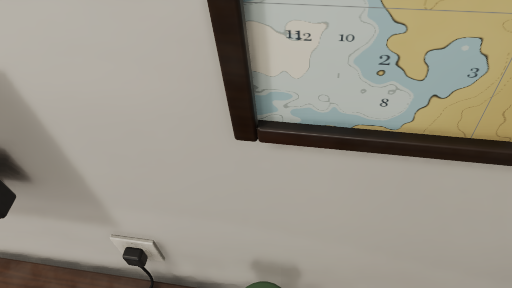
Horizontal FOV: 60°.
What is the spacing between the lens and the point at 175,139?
0.518m

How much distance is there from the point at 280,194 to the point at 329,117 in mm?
184

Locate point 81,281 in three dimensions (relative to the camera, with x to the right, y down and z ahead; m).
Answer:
(-0.366, 0.288, 0.939)

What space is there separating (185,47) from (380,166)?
246 mm

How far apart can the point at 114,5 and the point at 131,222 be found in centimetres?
45.9

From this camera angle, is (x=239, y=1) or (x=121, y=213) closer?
(x=239, y=1)

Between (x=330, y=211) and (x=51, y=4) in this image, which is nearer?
(x=51, y=4)

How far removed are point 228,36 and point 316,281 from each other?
595mm

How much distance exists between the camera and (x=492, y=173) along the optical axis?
0.465 metres

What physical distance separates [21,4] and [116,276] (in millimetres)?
687

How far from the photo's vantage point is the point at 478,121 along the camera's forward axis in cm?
39.4

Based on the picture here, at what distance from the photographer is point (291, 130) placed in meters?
0.436

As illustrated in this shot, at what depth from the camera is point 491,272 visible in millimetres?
660

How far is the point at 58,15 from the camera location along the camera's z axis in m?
0.390

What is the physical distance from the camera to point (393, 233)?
0.614m

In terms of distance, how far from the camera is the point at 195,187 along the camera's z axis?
0.606m

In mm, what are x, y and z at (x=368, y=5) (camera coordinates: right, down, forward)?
(80, -98, 318)

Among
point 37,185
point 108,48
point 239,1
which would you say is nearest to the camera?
point 239,1

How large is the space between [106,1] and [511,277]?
2.167ft

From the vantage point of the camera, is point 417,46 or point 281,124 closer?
point 417,46

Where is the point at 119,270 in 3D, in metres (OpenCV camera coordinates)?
(-0.300, 0.278, 0.985)

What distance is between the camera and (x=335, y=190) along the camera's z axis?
0.548 m

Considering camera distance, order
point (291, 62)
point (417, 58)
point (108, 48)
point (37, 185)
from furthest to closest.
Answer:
point (37, 185) > point (108, 48) > point (291, 62) > point (417, 58)
